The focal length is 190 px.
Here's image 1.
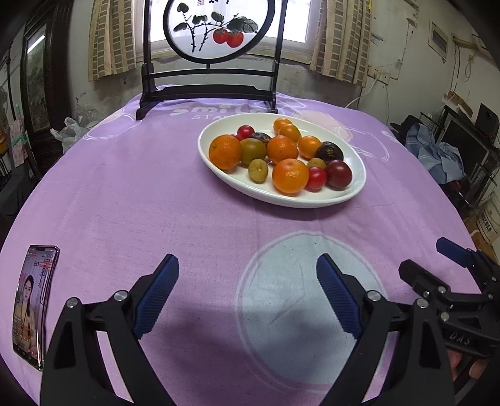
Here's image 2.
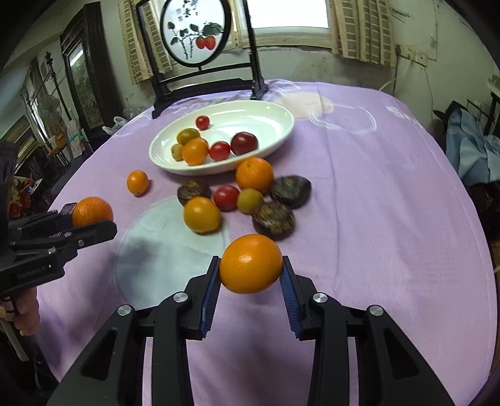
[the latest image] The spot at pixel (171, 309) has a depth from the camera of 2.6 inches.
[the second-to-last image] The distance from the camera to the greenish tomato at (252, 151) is 9.5 inches.
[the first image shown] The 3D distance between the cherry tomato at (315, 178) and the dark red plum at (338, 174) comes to 1.3 inches.
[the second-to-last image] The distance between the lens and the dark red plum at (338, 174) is 8.9 inches.
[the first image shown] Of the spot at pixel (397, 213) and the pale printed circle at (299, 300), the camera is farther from the spot at pixel (397, 213).
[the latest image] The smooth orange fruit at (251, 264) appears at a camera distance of 3.9 inches.
